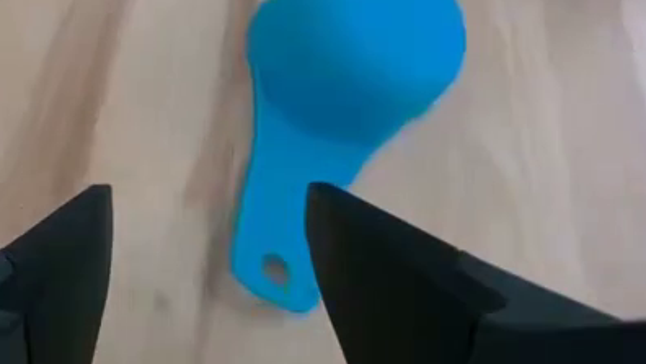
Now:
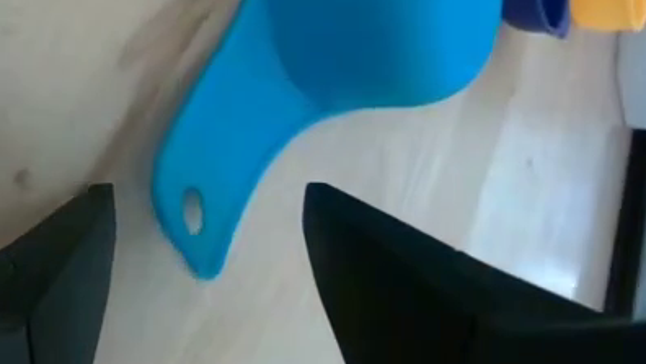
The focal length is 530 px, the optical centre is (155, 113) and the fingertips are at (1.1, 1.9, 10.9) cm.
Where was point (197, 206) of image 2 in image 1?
[278, 266]
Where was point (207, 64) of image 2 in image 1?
[251, 170]
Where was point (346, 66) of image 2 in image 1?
[351, 115]
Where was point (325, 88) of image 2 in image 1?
[353, 136]
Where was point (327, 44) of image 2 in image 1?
[327, 110]
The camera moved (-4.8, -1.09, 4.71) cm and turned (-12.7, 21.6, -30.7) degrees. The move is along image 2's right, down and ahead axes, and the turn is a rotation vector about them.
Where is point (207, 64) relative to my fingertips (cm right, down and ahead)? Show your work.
Match in image 1: (251, 170)
Lens distortion: small
Corrected for the turn = (251, 170) rotated by (12.7, -21.6, 30.7) degrees = (46, 44)
Disparity in x = 46 - 207 = -161 px
Pixels from centre = 46 - 155 = -109 px
Depth = (focal length · move right - pixels from centre · move ahead) / disparity = (530 · (-4.8) - (-109) · 4.71) / (-161) = (-2544 - (-513.39)) / (-161) = -2030.61 / (-161) = 12.6 cm
Right of the camera = (x - centre x) · depth / focal length = (207 - 155) · 12.6 / 530 = 1.2 cm
Down from the camera = (y - centre y) · depth / focal length = (64 - 113) · 12.6 / 530 = -1.2 cm
From the fingertips = (right, down, depth) - fingertips = (1.2, -1.2, 12.6) - (1.1, 1.9, 10.9) = (0.1, -3.1, 1.7) cm
Would closing now pinch that exact spot? no
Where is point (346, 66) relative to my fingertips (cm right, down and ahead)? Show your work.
Match in image 1: (351, 115)
Lens distortion: small
Corrected for the turn = (351, 115) rotated by (12.7, -21.6, 30.7) degrees = (155, 48)
Disparity in x = 155 - 346 = -191 px
Pixels from centre = 155 - 155 = 0 px
Depth = (focal length · move right - pixels from centre · move ahead) / disparity = (530 · (-4.8) - 0 · 4.71) / (-191) = (-2544 - 0) / (-191) = -2544 / (-191) = 13.3 cm
Right of the camera = (x - centre x) · depth / focal length = (346 - 155) · 13.3 / 530 = 4.8 cm
Down from the camera = (y - centre y) · depth / focal length = (66 - 113) · 13.3 / 530 = -1.2 cm
From the fingertips = (right, down, depth) - fingertips = (4.8, -1.2, 13.3) - (1.1, 1.9, 10.9) = (3.7, -3.1, 2.4) cm
Would closing now pinch that exact spot? no
